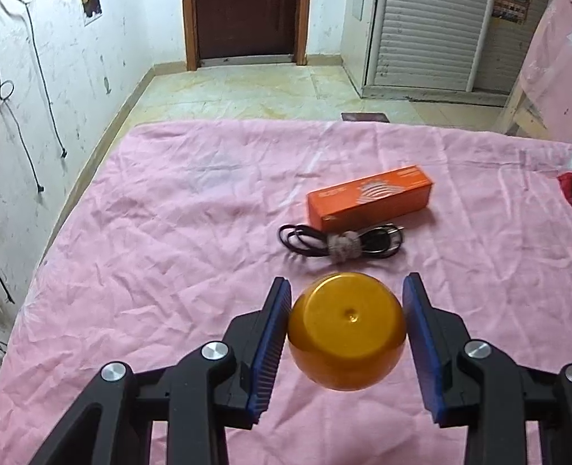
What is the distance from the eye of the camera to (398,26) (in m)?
1.634

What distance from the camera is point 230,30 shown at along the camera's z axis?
2212 mm

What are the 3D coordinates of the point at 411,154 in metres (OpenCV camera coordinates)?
(0.113, -0.070, 0.292)

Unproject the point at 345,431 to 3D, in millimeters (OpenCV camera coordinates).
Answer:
(25, 97, 145)

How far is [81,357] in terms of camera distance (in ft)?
0.549

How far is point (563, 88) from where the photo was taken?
1062 millimetres

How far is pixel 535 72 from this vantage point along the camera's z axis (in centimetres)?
120.7

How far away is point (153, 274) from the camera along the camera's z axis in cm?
21.0

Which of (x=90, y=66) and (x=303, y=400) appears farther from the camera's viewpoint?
(x=90, y=66)

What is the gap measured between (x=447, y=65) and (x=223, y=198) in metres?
2.147

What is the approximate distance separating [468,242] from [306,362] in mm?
177

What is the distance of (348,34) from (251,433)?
2.424 metres

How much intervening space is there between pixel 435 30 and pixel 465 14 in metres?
0.231

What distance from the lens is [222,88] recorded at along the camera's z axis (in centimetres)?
210.1

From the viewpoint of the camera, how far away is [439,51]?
1.746 m

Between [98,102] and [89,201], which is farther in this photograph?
[98,102]

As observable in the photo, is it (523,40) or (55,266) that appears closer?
(55,266)
